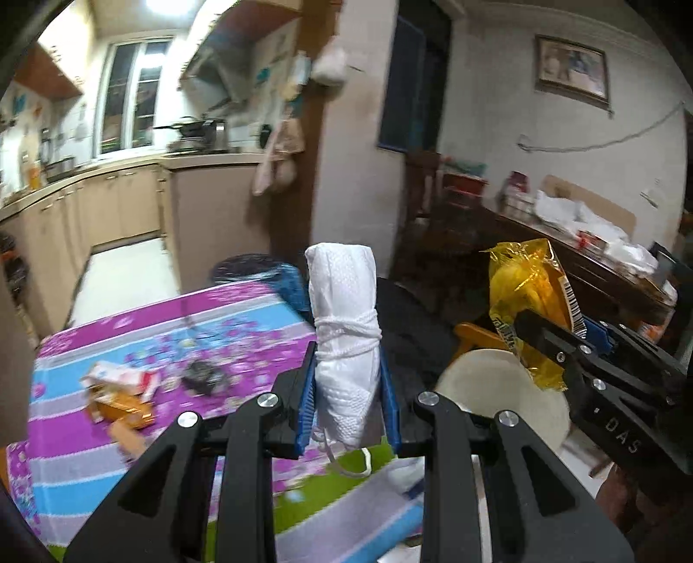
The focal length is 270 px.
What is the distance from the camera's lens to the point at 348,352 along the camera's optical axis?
9.7cm

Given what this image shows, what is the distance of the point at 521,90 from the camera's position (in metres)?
1.229

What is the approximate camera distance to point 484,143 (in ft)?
5.306

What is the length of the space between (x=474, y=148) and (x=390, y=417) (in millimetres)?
2167

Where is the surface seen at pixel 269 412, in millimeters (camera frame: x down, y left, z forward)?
(38, 24, 70)

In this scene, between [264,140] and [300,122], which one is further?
[264,140]

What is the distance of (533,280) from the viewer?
11.6 centimetres

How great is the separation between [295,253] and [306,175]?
39.7 centimetres

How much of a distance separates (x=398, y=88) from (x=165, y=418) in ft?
5.526

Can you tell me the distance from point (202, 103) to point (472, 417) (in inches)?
103.01

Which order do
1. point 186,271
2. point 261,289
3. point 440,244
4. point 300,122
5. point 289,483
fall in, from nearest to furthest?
point 289,483 → point 261,289 → point 300,122 → point 186,271 → point 440,244

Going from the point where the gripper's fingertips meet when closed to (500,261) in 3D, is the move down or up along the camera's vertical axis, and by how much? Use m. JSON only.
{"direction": "up", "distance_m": 0.049}

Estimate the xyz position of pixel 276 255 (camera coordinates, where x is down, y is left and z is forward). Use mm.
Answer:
(-166, 391, 1405)

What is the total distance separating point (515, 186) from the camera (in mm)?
1449

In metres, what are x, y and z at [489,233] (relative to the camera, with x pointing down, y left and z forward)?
(-0.167, -0.449, 0.753)

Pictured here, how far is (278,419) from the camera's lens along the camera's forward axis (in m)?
0.072

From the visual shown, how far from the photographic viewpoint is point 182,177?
92.6 cm

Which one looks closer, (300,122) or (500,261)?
(500,261)

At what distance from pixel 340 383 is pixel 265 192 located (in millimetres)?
1193

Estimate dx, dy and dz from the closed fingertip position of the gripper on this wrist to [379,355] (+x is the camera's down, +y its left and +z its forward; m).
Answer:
(-0.007, -0.012, -0.029)

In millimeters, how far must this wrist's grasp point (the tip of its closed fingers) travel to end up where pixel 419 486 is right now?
243

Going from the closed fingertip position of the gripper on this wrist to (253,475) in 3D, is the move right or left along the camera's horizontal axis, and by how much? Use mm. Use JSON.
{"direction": "left", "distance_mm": 22}

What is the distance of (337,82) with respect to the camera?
2.815 feet

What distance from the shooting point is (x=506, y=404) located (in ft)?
1.467

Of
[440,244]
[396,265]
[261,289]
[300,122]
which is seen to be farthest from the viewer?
[396,265]

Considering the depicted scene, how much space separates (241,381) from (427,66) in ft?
6.802

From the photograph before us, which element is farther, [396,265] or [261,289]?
[396,265]
